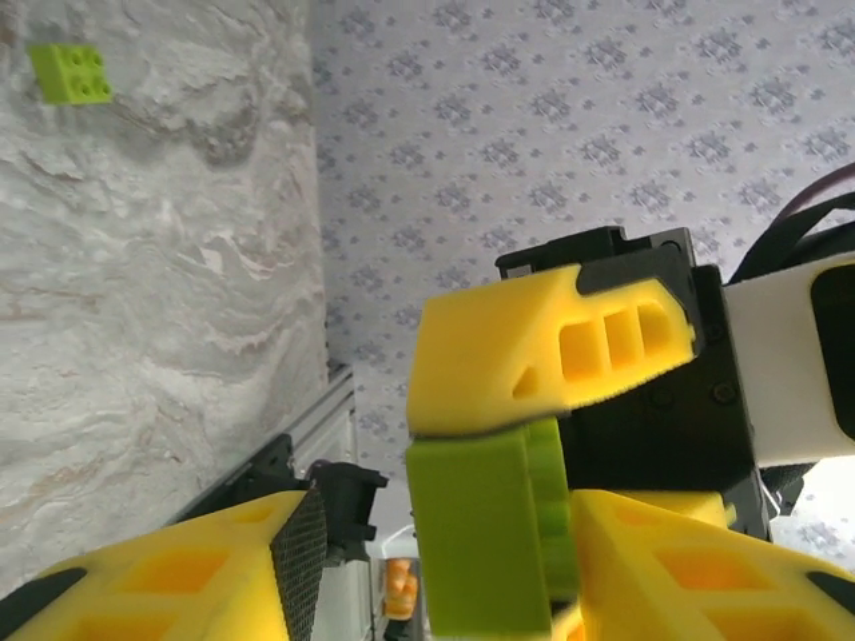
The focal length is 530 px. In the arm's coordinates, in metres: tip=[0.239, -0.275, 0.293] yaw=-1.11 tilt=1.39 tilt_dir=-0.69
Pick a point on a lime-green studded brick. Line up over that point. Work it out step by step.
Lime-green studded brick: pixel (70, 70)
Where the gripper would land: (441, 518)
Offset right in the image: about 0.167 m (measured parallel to the ground, though from here the point appears left of the landing spot)
Offset up in the image: about 0.176 m
Image right, in the arm's axes = (cos(yaw), sin(yaw)) = (cos(-1.11), sin(-1.11)) = (0.445, -0.896)
Image up, in the arm's axes = (-sin(yaw), cos(yaw)) = (0.896, 0.445)
Move = offset right * image right + offset up * image up = 0.167 * (0.445, -0.896) + 0.176 * (0.896, 0.445) = (0.232, -0.071) m
Target = tip + move = (0.239, -0.275) + (0.232, -0.071) = (0.471, -0.346) m
Length of the move = sqrt(0.232^2 + (-0.071)^2) = 0.243 m
Lined up before the move (within 0.02 m)? 0.243 >= 0.02, so no
